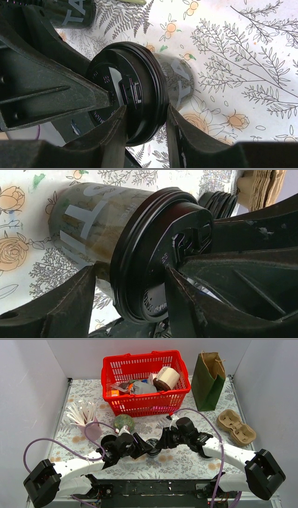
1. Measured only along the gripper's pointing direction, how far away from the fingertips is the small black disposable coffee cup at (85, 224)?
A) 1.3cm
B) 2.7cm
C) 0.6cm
B
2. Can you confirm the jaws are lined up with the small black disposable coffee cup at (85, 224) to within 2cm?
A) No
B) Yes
A
